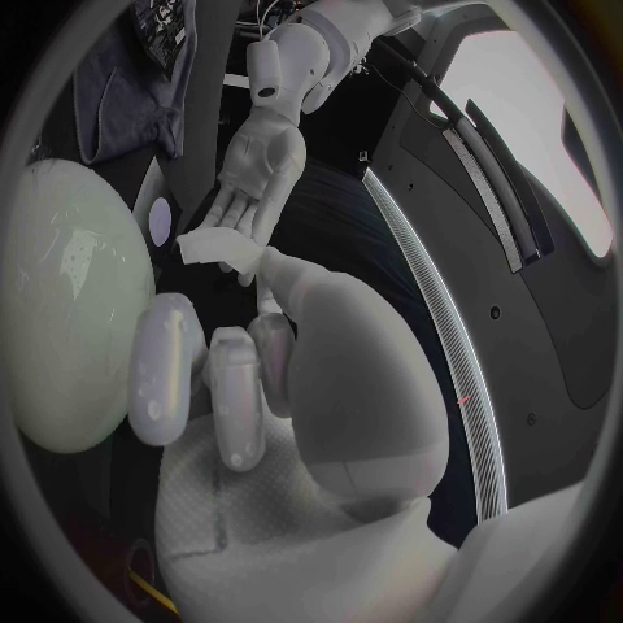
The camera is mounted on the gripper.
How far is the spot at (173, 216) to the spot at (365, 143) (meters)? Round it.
Approx. 2.74 m.

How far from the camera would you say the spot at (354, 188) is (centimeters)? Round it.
Approx. 203 cm.

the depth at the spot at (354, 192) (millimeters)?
Approx. 1948 mm.

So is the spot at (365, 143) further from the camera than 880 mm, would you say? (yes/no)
Yes.

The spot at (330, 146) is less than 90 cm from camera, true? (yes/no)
No.

